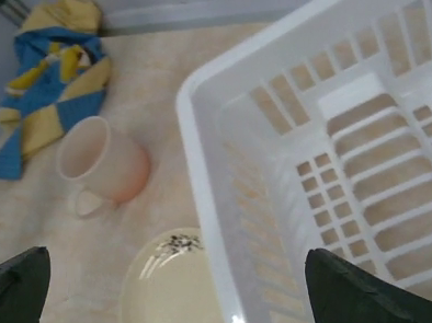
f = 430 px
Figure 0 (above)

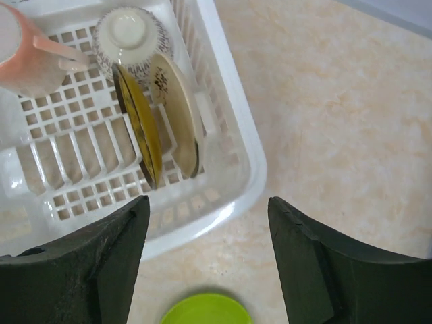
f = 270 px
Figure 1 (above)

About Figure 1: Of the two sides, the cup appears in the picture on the left.
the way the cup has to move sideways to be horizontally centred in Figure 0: right.
